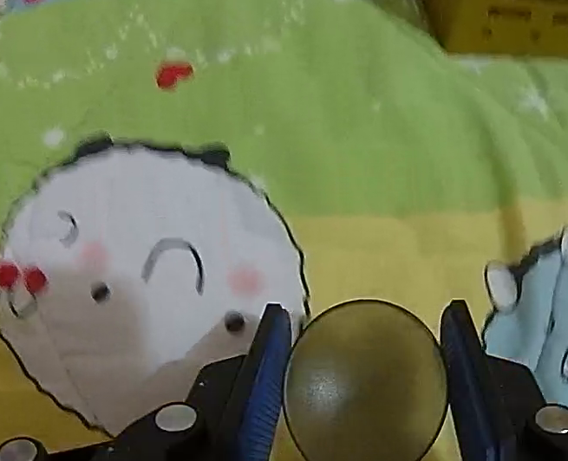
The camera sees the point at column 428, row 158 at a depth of 17.2 cm.
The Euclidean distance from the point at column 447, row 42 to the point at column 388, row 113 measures 5.0 cm.
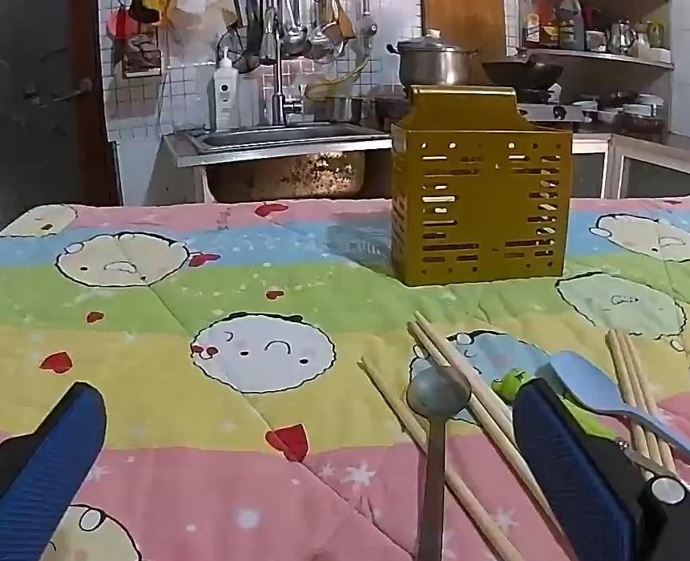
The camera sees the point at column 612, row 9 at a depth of 178.6 cm.
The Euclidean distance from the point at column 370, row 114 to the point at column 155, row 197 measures 80.5 cm.
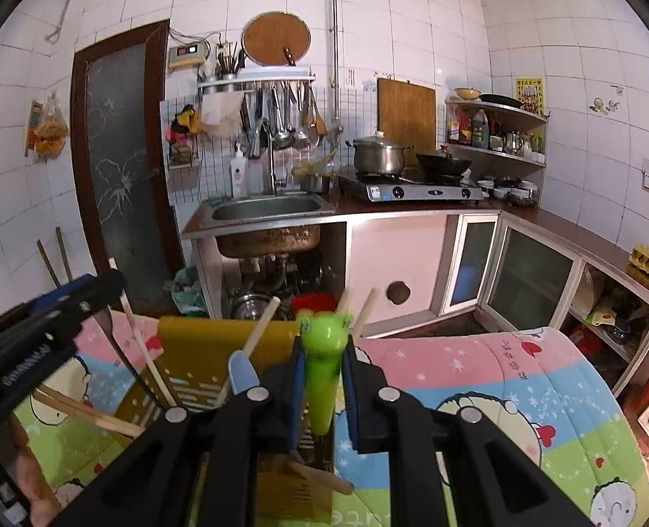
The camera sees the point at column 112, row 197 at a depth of 116.5 cm.
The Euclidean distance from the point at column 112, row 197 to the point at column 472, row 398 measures 175.1 cm.
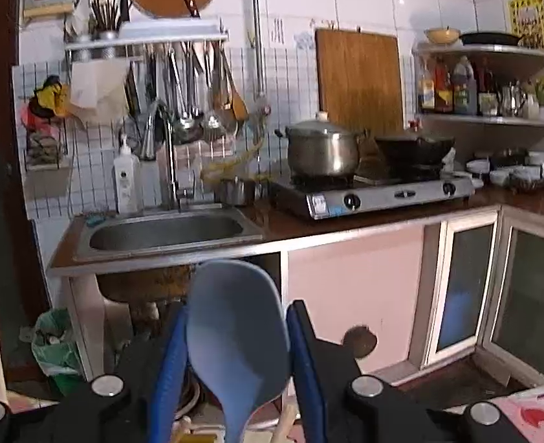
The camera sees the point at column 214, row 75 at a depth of 139.6 cm.
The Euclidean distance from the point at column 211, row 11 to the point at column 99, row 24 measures 43.3 cm.
